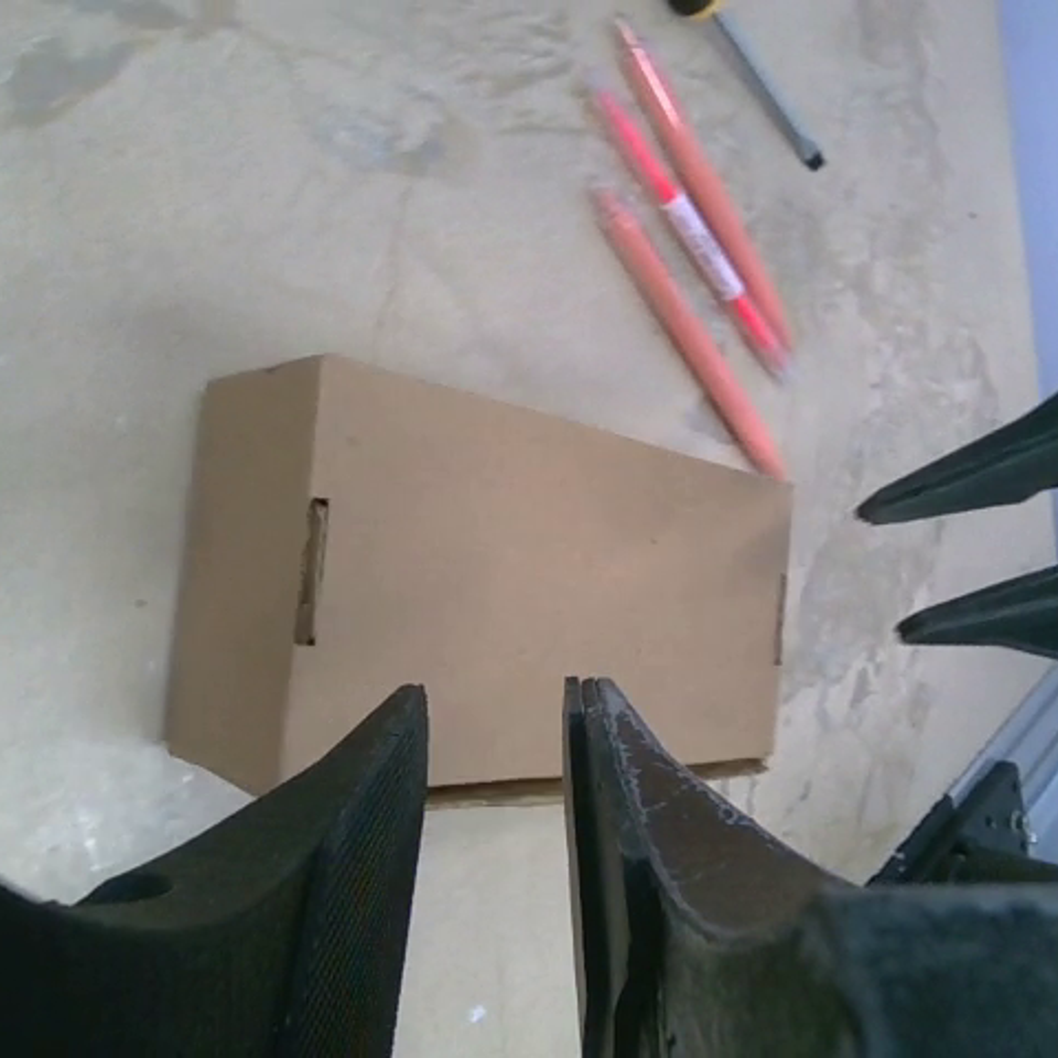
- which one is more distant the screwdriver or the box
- The screwdriver is further away.
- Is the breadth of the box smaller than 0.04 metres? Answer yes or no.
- No.
